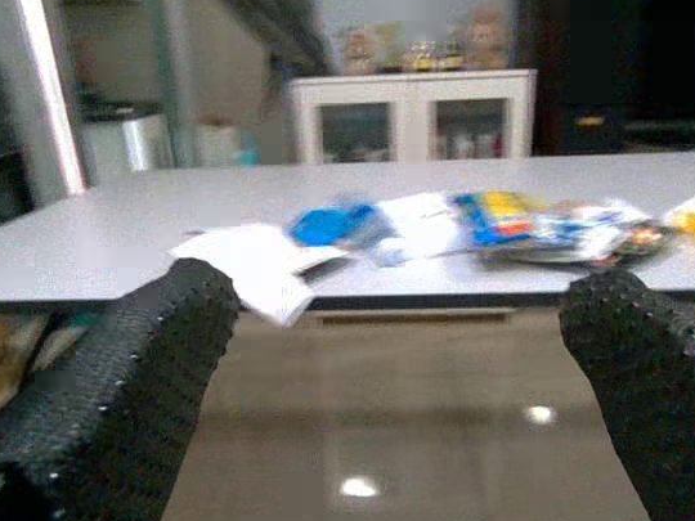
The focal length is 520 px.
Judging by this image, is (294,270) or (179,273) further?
(294,270)

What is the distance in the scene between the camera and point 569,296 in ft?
0.34

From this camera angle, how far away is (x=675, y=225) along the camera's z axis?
0.61m

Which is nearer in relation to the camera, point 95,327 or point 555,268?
point 95,327

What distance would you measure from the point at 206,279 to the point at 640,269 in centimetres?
53.1

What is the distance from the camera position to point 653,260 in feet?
1.76

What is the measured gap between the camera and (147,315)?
76 millimetres

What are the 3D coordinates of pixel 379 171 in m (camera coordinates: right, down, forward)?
(0.064, -0.182, 1.060)

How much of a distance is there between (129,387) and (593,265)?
0.54 m

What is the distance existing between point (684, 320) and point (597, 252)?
0.48 meters

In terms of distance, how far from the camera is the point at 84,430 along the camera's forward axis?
0.199ft

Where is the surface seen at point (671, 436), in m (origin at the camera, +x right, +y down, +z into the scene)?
(0.045, 0.025, 0.072)

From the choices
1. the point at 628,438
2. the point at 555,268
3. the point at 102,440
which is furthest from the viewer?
the point at 555,268

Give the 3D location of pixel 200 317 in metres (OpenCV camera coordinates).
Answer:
(-0.025, 0.009, 0.088)

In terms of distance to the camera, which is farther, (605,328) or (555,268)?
(555,268)

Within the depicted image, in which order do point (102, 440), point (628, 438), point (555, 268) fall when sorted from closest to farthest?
point (102, 440) → point (628, 438) → point (555, 268)

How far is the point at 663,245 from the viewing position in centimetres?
56.9

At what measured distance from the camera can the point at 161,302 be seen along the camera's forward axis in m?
0.08

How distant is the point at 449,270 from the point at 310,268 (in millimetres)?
156

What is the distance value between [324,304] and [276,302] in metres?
0.05

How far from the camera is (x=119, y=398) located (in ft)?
0.21

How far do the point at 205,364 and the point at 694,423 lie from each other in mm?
73

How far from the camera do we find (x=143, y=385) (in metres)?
0.07
